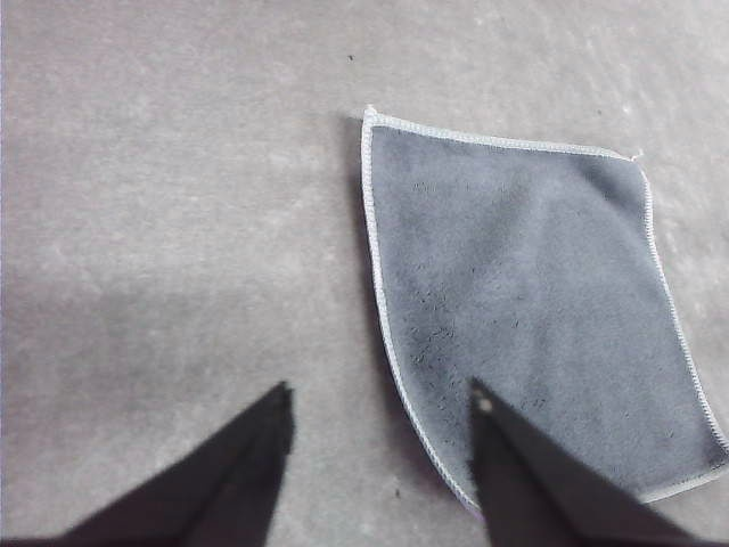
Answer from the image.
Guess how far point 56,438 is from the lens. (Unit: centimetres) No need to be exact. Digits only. 19
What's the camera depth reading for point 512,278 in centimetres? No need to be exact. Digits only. 31
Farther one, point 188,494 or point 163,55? point 163,55
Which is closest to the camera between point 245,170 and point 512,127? point 245,170
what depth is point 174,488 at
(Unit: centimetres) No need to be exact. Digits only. 8
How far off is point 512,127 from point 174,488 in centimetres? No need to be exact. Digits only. 35
